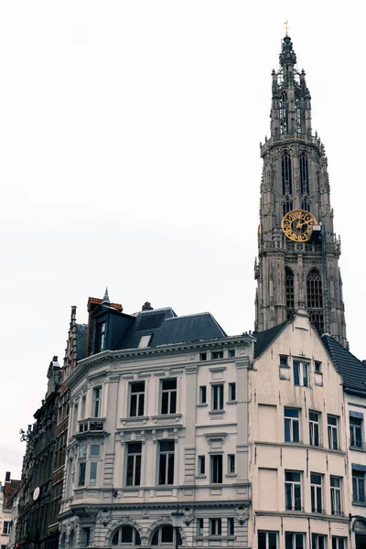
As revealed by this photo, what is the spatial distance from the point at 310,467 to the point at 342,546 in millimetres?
5163

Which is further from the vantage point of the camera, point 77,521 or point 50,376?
point 50,376

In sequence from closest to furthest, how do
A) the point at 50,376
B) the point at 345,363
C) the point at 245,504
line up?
the point at 245,504
the point at 345,363
the point at 50,376

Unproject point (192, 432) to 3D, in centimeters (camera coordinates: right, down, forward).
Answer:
(58, 950, 4681)

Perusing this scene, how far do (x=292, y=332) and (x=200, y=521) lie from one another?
1286 centimetres

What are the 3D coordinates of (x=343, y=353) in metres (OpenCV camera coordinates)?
(11.22, 5.53, 54.34)

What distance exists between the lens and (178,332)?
5178cm

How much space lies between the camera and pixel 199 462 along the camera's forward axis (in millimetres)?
46188

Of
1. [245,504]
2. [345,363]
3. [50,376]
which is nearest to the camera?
[245,504]

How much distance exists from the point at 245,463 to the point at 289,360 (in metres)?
7.33

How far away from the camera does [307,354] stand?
161 ft

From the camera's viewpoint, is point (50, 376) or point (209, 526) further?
point (50, 376)

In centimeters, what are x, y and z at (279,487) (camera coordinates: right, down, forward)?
(559, 1232, 4503)

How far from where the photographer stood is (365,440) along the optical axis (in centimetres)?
4981

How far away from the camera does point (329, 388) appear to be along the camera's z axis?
161 ft

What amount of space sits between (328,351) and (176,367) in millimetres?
10281

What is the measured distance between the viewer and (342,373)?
51406mm

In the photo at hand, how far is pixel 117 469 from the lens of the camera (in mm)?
48094

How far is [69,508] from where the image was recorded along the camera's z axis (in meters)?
51.5

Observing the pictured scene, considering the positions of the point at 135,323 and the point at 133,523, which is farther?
the point at 135,323

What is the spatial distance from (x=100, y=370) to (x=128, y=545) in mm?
11446

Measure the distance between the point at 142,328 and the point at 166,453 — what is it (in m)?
10.2

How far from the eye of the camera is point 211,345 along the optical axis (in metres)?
47.9
